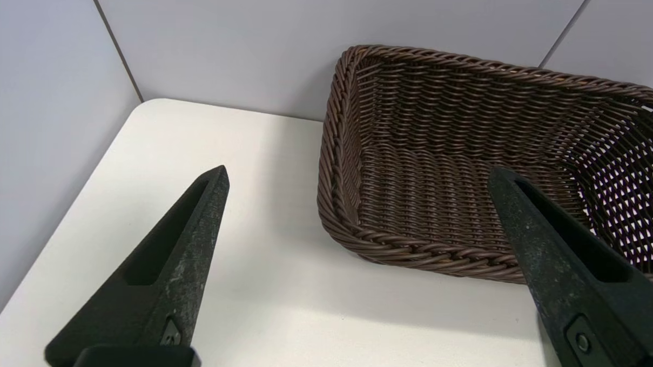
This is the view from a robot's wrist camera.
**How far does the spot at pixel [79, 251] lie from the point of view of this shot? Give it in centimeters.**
29.0 centimeters

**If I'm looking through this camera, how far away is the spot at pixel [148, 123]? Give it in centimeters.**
37.4 centimeters

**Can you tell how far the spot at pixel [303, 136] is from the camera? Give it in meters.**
0.381 meters

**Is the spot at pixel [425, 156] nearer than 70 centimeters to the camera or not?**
yes

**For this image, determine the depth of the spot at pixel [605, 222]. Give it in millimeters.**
320 millimeters

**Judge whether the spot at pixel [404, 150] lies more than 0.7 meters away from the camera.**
no

